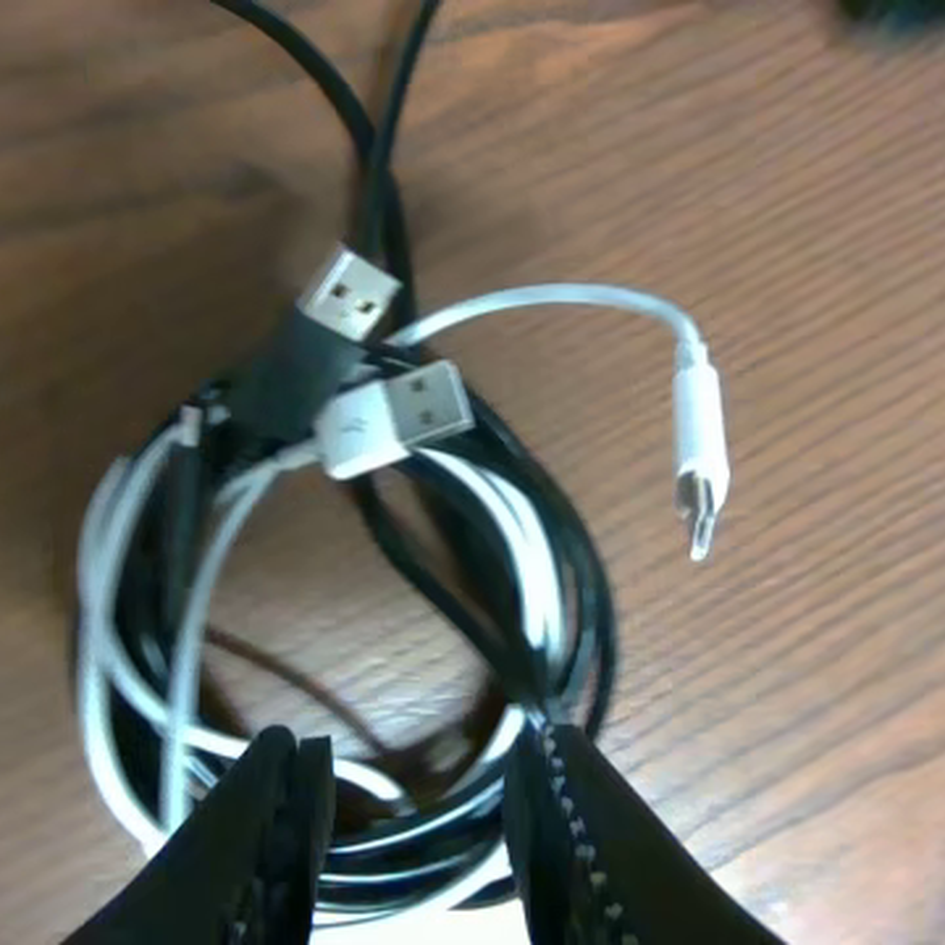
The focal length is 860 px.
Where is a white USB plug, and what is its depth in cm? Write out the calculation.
Location: (395, 416)
Endpoints: (318, 444), (465, 395)
Apparent span = √((465 - 318)² + (444 - 395)²) = 155 px
Real span ≈ 2.6 cm
Distance from the camera = focal length · real span / apparent span = 860 · 2.6 / 155 = 14.4 cm
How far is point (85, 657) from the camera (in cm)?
16.0
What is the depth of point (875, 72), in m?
0.197
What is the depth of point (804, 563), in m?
0.188
